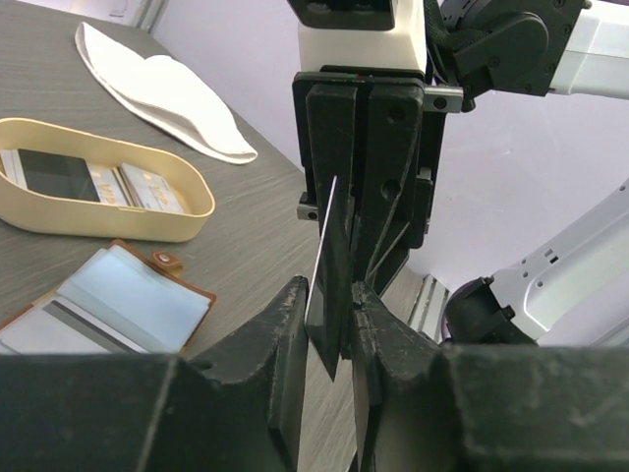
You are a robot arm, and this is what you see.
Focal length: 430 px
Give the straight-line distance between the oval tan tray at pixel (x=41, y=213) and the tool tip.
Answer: 0.278 m
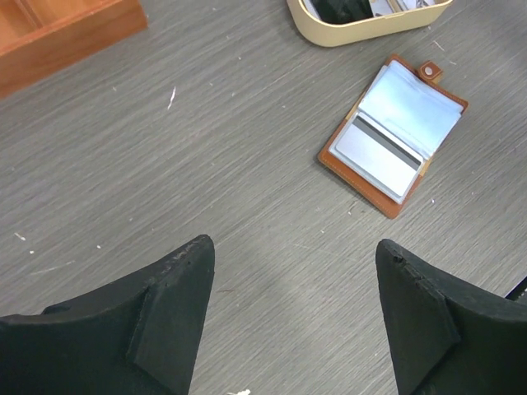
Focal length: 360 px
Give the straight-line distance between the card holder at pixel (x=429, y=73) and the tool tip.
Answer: 0.315 m
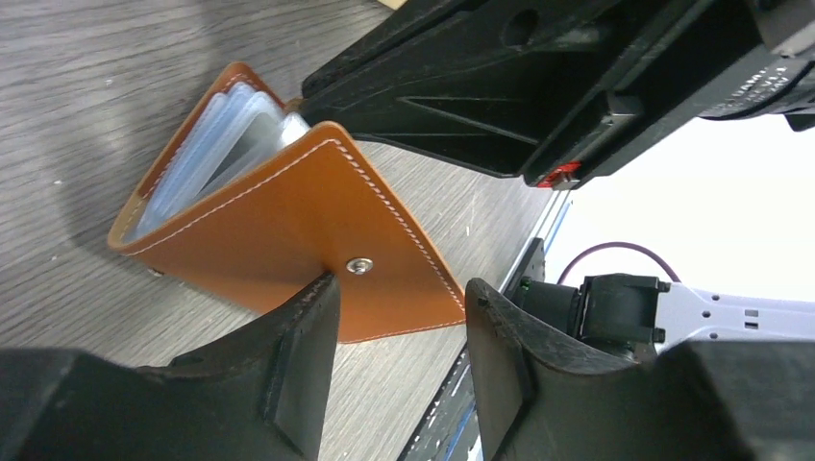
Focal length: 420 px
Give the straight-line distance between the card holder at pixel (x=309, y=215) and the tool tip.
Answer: 0.046 m
